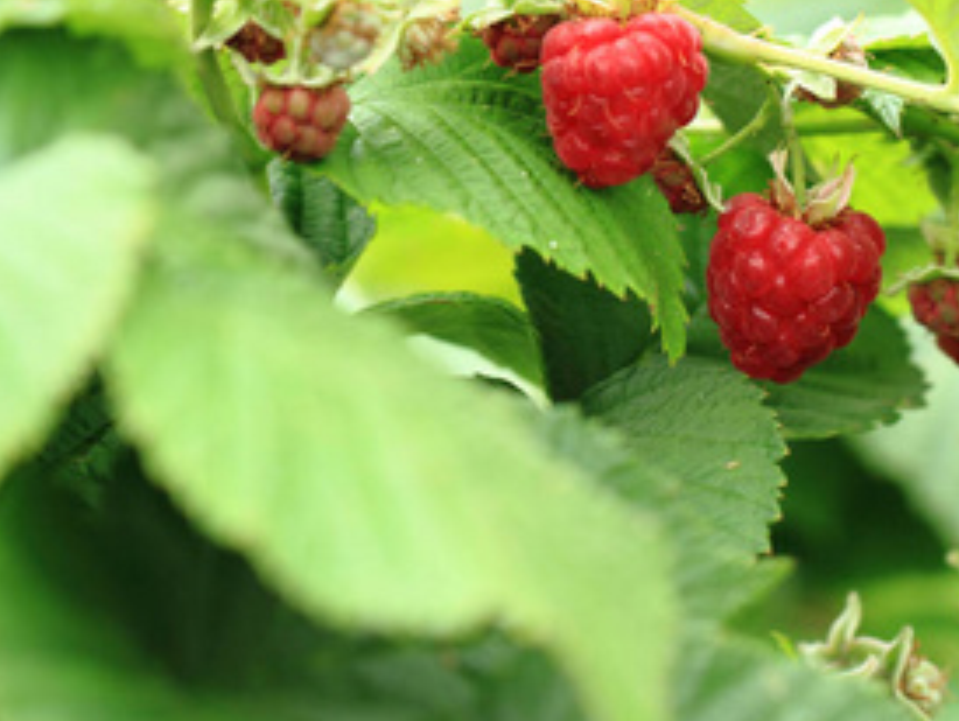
will need to grip the red raspberry at pixel x=789, y=285, how wide is it
Report lengths in millimeters. A rough figure will do. Format: JSON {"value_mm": 22}
